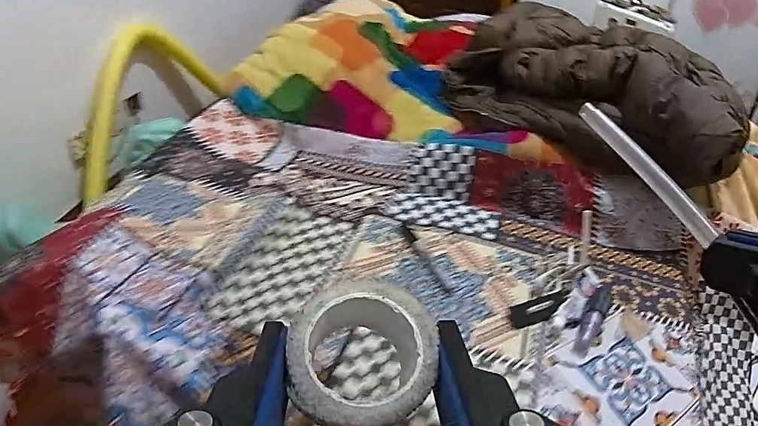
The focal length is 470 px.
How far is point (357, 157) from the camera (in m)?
0.789
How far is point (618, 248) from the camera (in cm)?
63.4
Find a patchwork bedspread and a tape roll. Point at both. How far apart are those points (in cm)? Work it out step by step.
Patchwork bedspread: pixel (149, 296), depth ≈ 43.1 cm
Tape roll: pixel (380, 306), depth ≈ 11.2 cm
Offset in the image plane ≈ 22.7 cm
Depth offset = 43.1 − 11.2 = 31.9 cm
Straight-line distance = √(offset in the image plane² + depth offset²) = √(22.7² + 31.9²) = 39.2 cm
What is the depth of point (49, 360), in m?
0.418
